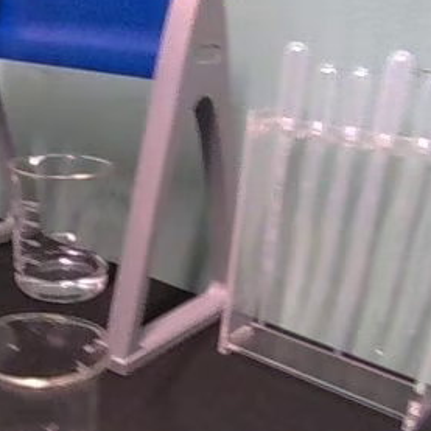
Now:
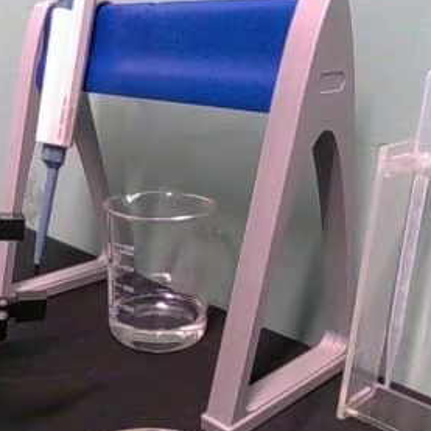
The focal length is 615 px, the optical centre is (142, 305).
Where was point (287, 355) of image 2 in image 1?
[177, 302]
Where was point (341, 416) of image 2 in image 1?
[223, 350]
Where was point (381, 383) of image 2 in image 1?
[257, 322]
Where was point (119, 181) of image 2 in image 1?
[24, 147]
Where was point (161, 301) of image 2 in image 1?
[64, 257]
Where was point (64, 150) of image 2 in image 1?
out of view
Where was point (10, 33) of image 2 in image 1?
out of view
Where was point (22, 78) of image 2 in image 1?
out of view
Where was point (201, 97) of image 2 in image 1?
[95, 64]
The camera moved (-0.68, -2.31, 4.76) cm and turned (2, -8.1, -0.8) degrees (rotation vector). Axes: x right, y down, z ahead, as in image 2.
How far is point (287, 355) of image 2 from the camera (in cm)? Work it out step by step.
Match in image 1: (177, 302)
Lens distortion: small
Corrected for the turn = (177, 302) rotated by (-2, 8.1, 0.8) degrees = (265, 325)
Disparity in y = 325 - 355 = -30 px
Pixels from centre = 325 - 305 = 20 px
Depth = (focal length * move down - pixels from centre * move ahead) / disparity = (615 * (-2.31) - 20 * 4.76) / (-30) = (-1420.65 - 95.2) / (-30) = -1515.85 / (-30) = 50.5 cm
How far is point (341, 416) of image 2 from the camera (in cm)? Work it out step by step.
Match in image 1: (223, 350)
Lens distortion: small
Corrected for the turn = (223, 350) rotated by (-2, 8.1, 0.8) degrees = (313, 375)
Disparity in y = 375 - 416 = -41 px
Pixels from centre = 375 - 305 = 70 px
Depth = (focal length * move down - pixels from centre * move ahead) / disparity = (615 * (-2.31) - 70 * 4.76) / (-41) = (-1420.65 - 333.2) / (-41) = -1753.85 / (-41) = 42.8 cm
